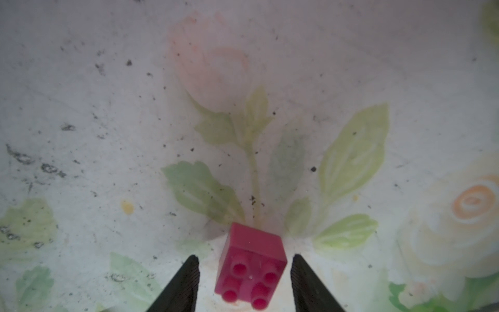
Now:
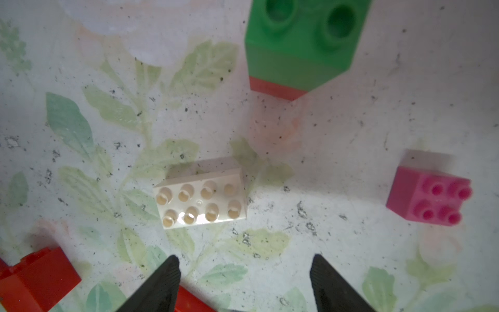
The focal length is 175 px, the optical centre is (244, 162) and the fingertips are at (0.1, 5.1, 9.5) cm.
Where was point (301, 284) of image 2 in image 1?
[112, 245]
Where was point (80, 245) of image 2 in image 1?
out of view
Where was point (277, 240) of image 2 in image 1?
[36, 211]
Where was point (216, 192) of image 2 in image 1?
out of view
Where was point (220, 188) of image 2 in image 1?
out of view
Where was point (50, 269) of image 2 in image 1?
out of view
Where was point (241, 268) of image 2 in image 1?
[41, 270]
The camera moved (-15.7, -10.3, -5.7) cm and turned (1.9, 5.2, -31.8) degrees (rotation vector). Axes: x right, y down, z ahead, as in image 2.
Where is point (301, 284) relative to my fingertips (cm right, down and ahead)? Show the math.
In image 1: (112, 245)
Lens distortion: small
Without the rotation = (112, 245) rotated by (-1.9, -5.2, 31.8) degrees = (55, 164)
Shift in x = 55 - 301 = -246 px
Pixels from centre = 55 - 244 = -189 px
Depth = (focal length * move right - pixels from centre * move ahead) / shift = (175 * (-15.7) - (-189) * (-5.7)) / (-246) = (-2747.5 - 1077.3) / (-246) = -3824.8 / (-246) = 15.5 cm
Right of the camera ≈ 5.1 cm
Down from the camera ≈ 10.0 cm
From the fingertips = (right, down, depth) - fingertips = (5.1, 10.0, 15.5) - (0.1, 5.1, 9.5) = (5.0, 4.9, 6.0) cm
Would closing now pinch that exact spot? no
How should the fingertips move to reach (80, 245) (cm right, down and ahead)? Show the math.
In image 1: out of view, so can't triangulate
Estimated depth ≈ 16.2 cm
Right of the camera ≈ -15.3 cm
Down from the camera ≈ 7.2 cm
From the fingertips = (right, down, depth) - fingertips = (-15.3, 7.2, 16.2) - (0.1, 5.1, 9.5) = (-15.4, 2.1, 6.7) cm
Would closing now pinch that exact spot? no
